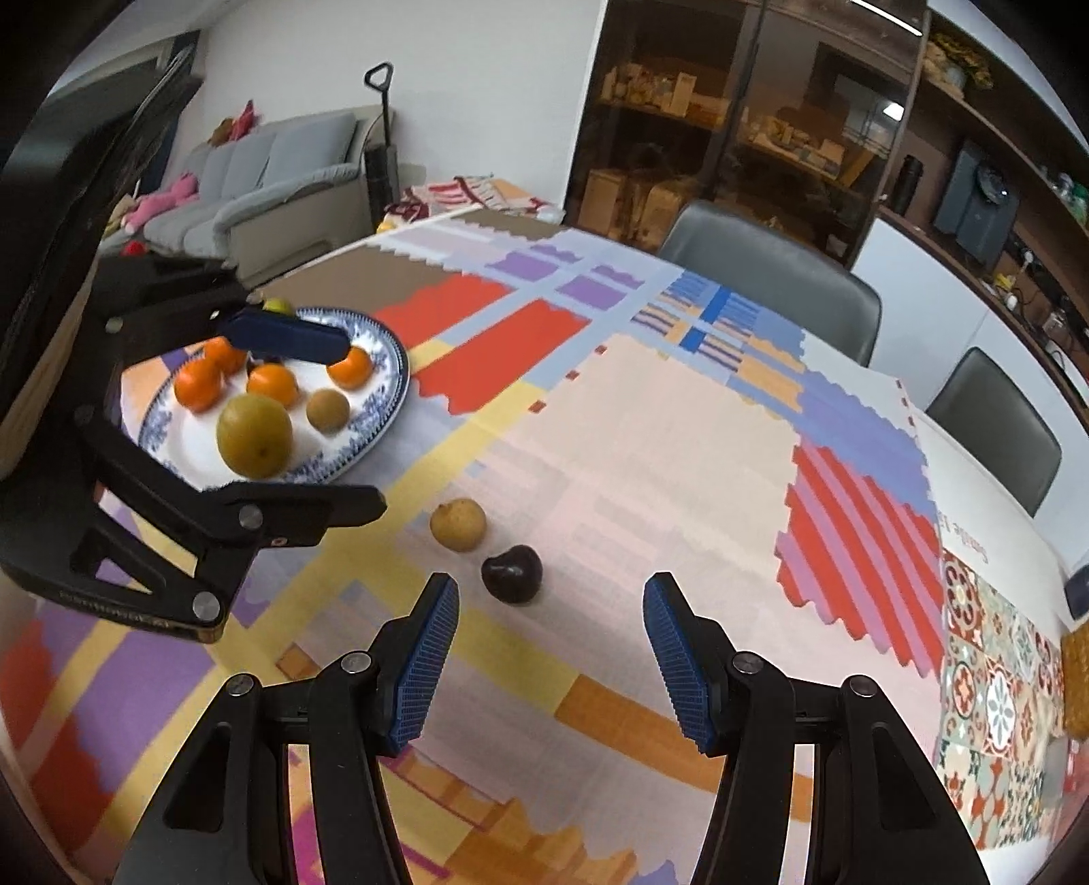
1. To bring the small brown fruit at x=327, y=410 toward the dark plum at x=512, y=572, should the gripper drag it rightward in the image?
yes
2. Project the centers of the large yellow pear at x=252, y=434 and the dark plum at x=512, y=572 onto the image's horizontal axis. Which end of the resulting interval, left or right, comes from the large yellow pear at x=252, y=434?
left
